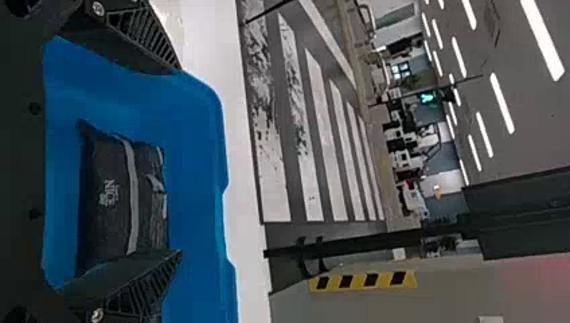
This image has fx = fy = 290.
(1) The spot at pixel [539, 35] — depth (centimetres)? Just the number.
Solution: 332.5
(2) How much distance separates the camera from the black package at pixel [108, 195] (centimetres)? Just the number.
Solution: 26.0
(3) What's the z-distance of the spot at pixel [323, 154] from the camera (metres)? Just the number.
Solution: 3.370
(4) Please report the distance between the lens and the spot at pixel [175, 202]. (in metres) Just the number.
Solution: 0.331
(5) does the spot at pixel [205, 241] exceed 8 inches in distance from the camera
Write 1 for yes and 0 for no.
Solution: 1
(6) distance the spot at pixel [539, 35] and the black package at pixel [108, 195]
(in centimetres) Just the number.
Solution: 455.7
